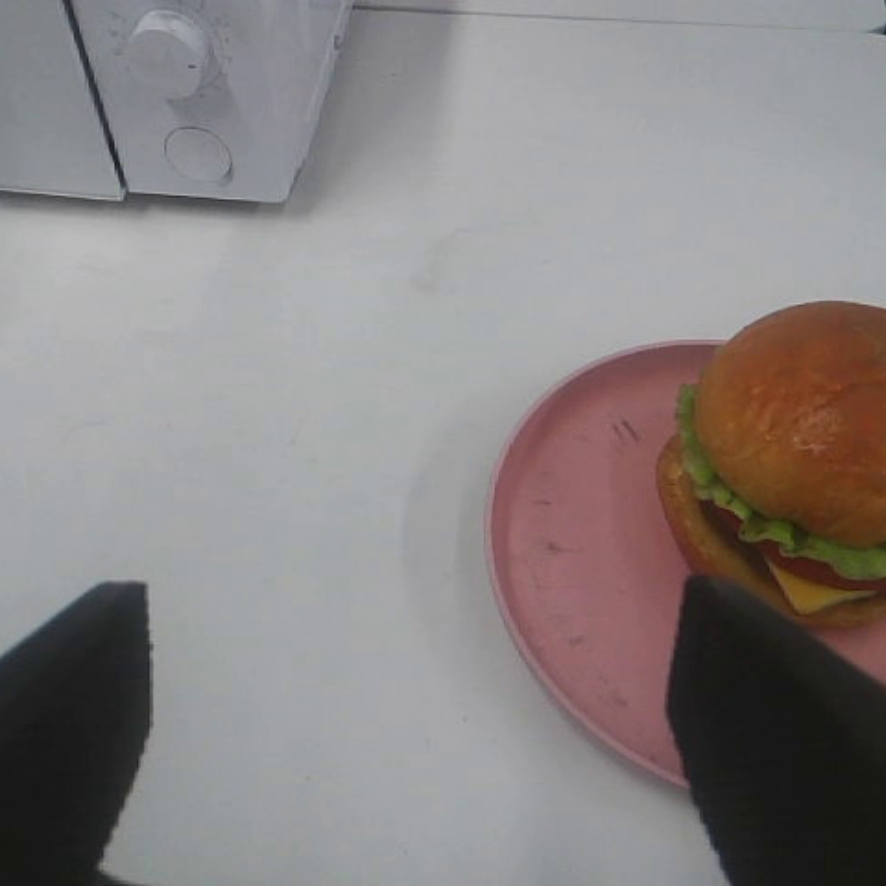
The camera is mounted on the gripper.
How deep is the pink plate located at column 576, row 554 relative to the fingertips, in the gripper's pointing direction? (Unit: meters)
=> 0.232 m
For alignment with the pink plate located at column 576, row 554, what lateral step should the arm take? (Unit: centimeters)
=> 7.4 cm right
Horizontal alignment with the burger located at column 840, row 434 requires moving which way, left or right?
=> right
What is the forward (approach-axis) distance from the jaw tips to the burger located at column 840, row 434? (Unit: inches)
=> 6.4 in
